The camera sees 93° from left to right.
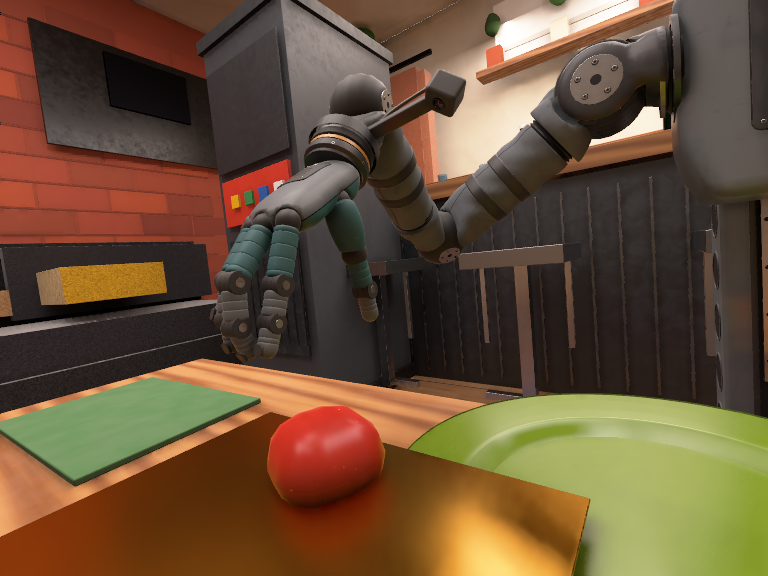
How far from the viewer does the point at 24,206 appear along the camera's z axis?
2.434 meters

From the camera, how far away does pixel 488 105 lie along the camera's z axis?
130.63 inches

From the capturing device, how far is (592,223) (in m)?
1.518

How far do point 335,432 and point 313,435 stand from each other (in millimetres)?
16

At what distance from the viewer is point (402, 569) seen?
7.81 inches

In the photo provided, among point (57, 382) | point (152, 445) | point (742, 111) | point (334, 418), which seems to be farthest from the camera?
point (57, 382)

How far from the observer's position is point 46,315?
2096mm

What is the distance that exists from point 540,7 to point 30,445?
3.783 metres

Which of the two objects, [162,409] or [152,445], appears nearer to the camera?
[152,445]

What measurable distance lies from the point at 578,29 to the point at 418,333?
8.567ft

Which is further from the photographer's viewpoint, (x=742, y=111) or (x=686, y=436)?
(x=742, y=111)

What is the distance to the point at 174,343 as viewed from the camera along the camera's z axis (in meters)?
2.109

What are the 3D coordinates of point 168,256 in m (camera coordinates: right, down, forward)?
(-1.555, -0.227, 2.634)

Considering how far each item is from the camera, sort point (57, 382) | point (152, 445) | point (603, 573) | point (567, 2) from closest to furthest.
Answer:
1. point (603, 573)
2. point (152, 445)
3. point (57, 382)
4. point (567, 2)

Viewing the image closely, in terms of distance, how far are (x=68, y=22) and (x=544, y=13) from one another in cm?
356.0

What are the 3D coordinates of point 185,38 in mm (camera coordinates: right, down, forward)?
(-1812, -2277, 3331)

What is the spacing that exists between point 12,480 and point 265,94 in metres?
1.555

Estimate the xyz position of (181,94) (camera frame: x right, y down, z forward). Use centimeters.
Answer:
(-176.3, -168.5, 317.8)

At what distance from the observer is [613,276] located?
1.496 meters

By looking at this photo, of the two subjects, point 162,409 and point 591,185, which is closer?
point 162,409

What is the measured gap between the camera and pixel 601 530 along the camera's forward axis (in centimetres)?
23.3

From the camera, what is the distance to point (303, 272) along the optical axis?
5.126 feet

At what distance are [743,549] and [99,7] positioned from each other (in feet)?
13.865
